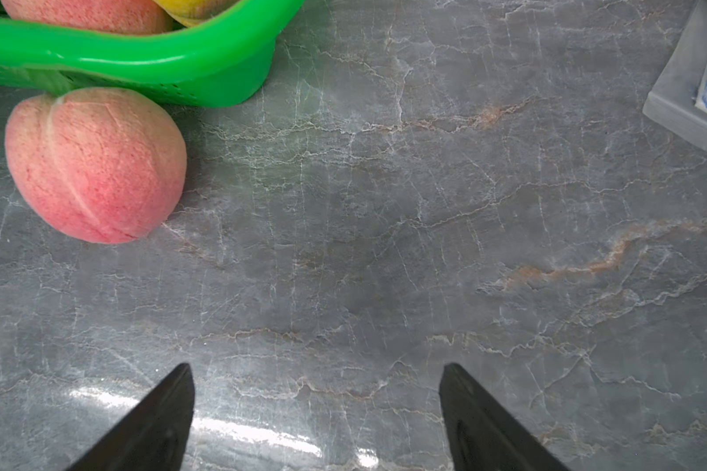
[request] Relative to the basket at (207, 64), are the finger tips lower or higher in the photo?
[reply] The finger tips are lower in the photo.
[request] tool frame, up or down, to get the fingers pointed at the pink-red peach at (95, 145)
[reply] Go up.
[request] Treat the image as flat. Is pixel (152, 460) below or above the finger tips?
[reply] Pixel (152, 460) appears below the finger tips in the image.
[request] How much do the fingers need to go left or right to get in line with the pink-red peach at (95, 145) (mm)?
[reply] 94 millimeters to the left, more or less.
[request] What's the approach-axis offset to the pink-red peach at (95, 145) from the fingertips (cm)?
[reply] 6.2 centimeters or so.
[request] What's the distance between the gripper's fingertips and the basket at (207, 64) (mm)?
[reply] 106 millimeters, roughly.
